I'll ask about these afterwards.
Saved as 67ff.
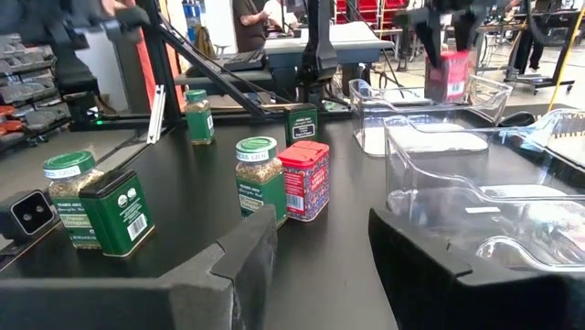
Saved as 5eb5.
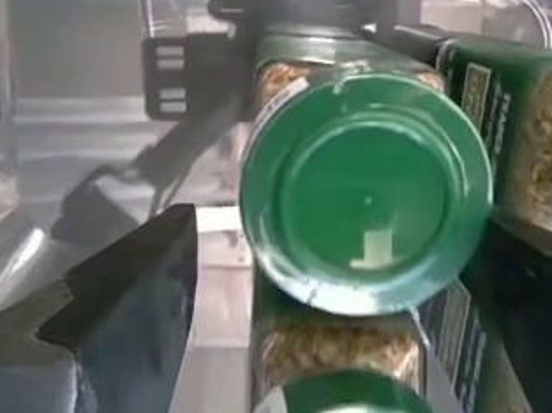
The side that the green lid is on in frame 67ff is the left.
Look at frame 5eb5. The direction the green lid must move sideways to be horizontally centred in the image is left.
